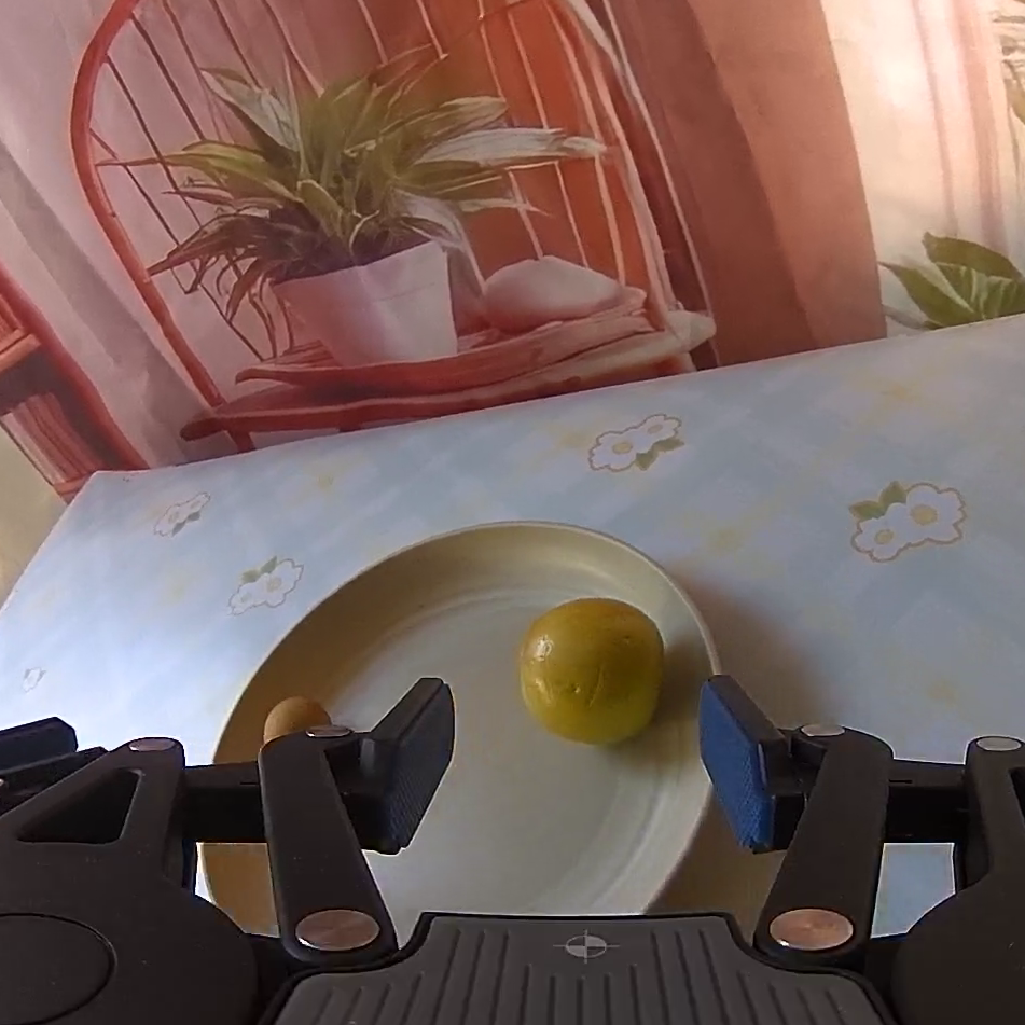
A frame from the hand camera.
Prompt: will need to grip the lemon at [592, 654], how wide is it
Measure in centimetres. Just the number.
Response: 4.4

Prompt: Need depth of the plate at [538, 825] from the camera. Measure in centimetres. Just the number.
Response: 24.5

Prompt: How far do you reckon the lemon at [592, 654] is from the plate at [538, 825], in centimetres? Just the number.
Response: 6.2

